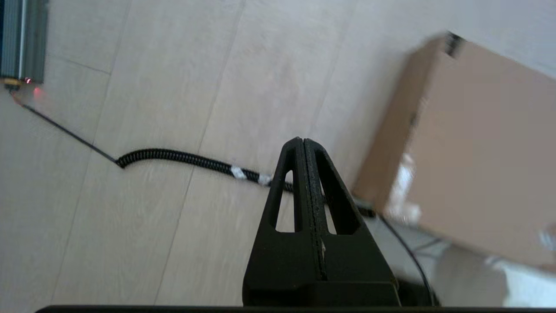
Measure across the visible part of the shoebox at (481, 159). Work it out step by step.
Actual size ≈ 29.8 cm
Edge pixels: (448, 238), (521, 65)
Size in pixels = √((521 − 448)² + (238 − 65)²) = 188 px
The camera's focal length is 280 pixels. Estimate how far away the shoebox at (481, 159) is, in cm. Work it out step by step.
Distance from the camera = focal length × actual size ÷ size in pixels = 280 × 29.8 ÷ 188 = 44.4 cm
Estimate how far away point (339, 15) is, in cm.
52.0
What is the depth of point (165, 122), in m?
0.57
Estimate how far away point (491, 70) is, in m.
0.44
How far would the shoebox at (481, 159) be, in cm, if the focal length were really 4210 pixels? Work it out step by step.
Distance from the camera = focal length × actual size ÷ size in pixels = 4210 × 29.8 ÷ 188 = 667.3 cm
